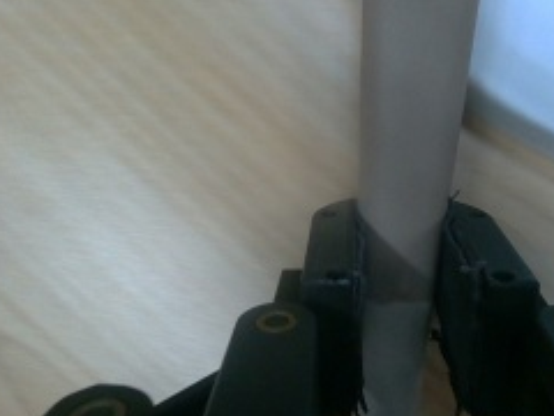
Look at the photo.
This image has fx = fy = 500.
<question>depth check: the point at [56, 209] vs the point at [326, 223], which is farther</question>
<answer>The point at [56, 209]</answer>
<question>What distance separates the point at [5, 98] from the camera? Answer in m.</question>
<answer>Around 0.130 m</answer>
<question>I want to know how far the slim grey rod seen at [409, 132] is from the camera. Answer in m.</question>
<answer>Around 0.073 m</answer>
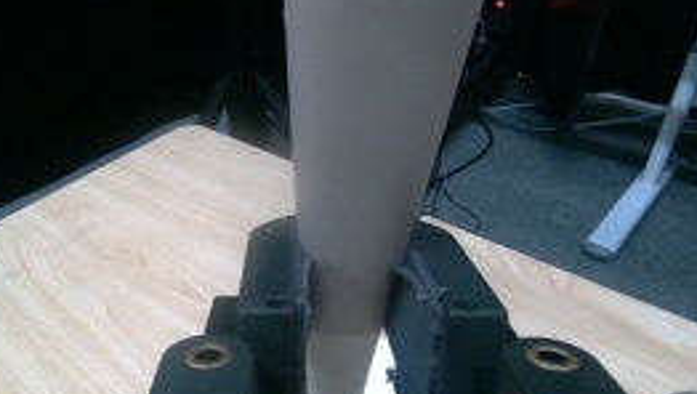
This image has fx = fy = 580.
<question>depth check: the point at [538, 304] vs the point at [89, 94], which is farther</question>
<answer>The point at [89, 94]</answer>
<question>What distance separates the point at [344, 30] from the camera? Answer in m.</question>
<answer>Around 0.066 m</answer>
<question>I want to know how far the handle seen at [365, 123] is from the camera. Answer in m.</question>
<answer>Around 0.073 m</answer>
